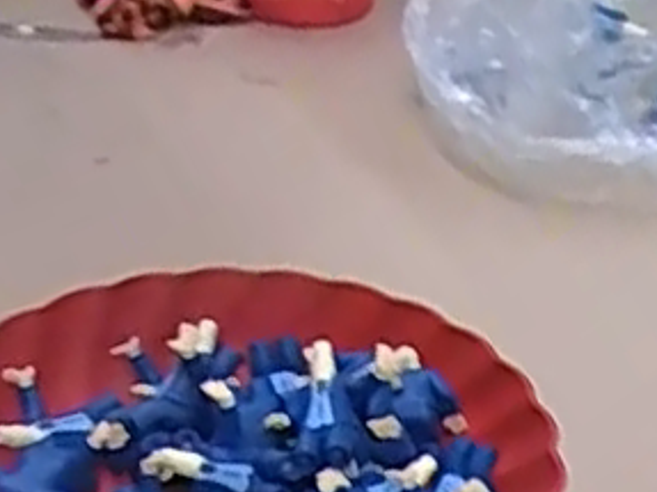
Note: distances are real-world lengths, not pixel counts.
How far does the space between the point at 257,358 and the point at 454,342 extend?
8.7 centimetres

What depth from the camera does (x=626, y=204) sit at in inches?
30.73

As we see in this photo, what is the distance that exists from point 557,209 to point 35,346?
339 millimetres

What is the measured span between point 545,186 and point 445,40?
0.494 ft

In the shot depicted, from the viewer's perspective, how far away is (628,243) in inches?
30.70

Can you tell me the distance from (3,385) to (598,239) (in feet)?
1.218

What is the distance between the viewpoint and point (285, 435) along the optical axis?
529 millimetres

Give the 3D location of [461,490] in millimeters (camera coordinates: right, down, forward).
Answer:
(51, 95, 517)

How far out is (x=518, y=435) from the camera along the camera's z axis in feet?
1.796

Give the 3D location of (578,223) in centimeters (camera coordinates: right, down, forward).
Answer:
(14.7, -1.4, 79.2)

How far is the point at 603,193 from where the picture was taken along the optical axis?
0.783 metres

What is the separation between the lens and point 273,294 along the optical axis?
614mm

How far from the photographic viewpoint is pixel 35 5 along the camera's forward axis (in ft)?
3.344

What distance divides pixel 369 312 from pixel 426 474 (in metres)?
0.093

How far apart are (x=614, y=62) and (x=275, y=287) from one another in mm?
371

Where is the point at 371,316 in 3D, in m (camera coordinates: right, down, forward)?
(0.020, 0.032, 0.606)

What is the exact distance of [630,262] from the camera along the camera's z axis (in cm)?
77.5

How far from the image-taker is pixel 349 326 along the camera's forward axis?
0.607m
